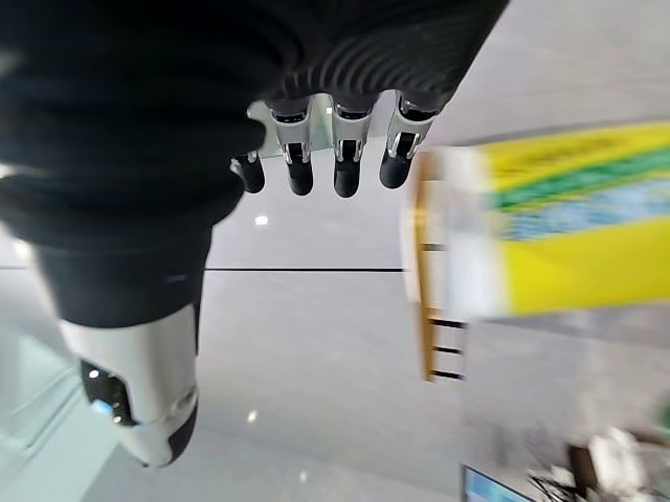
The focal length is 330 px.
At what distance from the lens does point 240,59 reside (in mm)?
64

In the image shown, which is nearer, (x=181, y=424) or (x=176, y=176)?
(x=176, y=176)

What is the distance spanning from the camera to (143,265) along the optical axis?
6.4 cm

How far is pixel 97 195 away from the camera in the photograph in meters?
0.058

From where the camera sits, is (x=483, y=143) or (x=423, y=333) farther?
(x=423, y=333)

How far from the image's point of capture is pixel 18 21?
0.048 metres

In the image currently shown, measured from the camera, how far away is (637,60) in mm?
278

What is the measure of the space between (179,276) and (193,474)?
1661 millimetres

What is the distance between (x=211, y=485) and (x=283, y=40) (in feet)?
5.398

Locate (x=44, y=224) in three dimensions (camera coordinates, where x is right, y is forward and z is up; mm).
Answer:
(-47, 57, 7)

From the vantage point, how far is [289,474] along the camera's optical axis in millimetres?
1342

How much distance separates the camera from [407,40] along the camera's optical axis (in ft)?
0.259

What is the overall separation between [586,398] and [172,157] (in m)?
0.758

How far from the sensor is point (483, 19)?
0.075 metres

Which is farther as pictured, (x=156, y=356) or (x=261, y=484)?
(x=261, y=484)

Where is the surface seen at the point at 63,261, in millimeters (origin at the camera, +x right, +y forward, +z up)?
(-47, 61, 1)

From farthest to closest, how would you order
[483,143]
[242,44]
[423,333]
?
[423,333], [483,143], [242,44]

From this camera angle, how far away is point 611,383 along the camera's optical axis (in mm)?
533

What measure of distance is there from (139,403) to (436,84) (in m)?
0.120

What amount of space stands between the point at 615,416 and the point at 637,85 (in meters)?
0.567

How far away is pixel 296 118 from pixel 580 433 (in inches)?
32.79

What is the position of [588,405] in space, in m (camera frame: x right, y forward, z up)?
(0.477, 0.587, -0.245)

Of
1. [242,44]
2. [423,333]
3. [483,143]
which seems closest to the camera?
[242,44]
